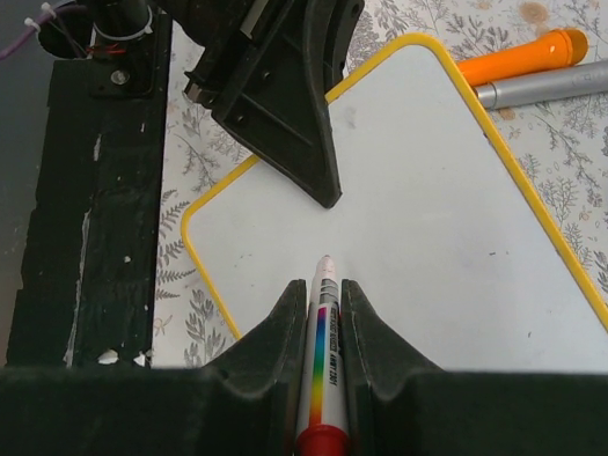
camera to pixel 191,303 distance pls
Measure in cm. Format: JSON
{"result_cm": 42.5}
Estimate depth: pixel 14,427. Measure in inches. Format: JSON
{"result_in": 1.3}
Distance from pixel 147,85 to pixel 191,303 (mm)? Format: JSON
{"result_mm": 256}
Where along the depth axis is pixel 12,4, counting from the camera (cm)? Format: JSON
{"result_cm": 56.5}
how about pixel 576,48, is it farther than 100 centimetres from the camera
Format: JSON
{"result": false}
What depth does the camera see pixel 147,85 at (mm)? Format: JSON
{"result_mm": 515}
